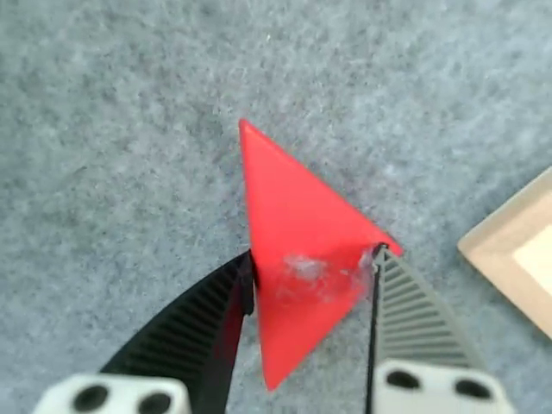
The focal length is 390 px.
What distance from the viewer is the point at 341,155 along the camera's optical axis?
11.2 cm

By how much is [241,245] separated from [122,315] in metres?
0.05

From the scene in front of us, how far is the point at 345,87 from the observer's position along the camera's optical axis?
4.11 inches

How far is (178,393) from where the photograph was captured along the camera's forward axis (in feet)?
0.24

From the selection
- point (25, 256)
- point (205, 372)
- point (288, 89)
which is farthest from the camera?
point (25, 256)

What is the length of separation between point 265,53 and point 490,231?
0.08 metres

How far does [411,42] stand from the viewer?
100 mm

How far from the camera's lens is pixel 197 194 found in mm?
118

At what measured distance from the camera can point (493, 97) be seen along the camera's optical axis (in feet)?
0.34

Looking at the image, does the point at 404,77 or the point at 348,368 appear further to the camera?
the point at 348,368

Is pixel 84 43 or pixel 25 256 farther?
pixel 25 256

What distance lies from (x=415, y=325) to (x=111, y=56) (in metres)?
0.10

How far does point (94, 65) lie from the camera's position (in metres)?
0.10

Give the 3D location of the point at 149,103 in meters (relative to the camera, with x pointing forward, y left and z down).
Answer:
(0.108, 0.034, -0.028)

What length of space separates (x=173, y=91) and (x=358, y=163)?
55mm

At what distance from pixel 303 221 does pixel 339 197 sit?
1.2 centimetres

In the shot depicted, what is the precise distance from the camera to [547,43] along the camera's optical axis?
0.10 m

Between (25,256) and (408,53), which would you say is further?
(25,256)

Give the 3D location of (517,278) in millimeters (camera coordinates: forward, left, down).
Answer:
(117, -73, 21)

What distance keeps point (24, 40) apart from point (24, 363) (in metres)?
0.12

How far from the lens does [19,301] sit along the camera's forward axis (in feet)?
0.45

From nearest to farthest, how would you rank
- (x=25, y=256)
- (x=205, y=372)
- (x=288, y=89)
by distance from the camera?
(x=205, y=372)
(x=288, y=89)
(x=25, y=256)

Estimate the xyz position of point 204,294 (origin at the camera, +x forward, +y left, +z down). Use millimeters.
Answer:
(104, 19, 23)
